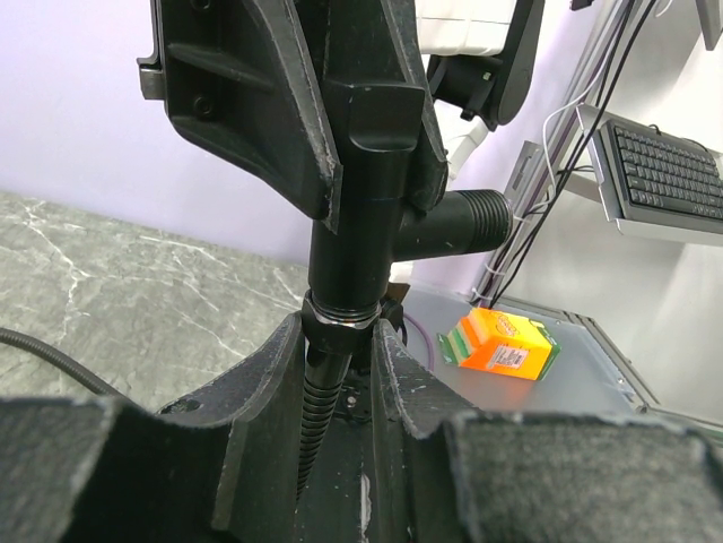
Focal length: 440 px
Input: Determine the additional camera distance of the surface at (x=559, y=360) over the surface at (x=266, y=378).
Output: ~669 millimetres
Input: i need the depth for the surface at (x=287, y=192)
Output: ~113 millimetres
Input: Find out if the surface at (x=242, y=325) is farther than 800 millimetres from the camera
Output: no
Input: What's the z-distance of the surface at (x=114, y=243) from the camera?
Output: ~680 millimetres
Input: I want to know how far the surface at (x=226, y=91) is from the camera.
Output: ~137 millimetres
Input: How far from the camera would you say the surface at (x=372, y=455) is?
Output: ~461 millimetres
